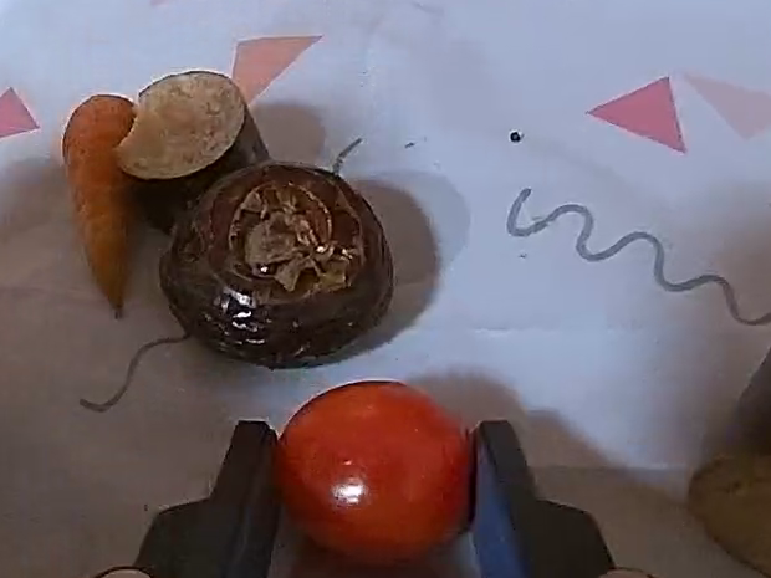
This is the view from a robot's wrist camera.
Seen from the camera, which is farther off, the dark wrinkled ball at x=274, y=271 or the tomato at x=371, y=461? Answer: the dark wrinkled ball
the dark wrinkled ball at x=274, y=271, width Answer: 0.040 metres
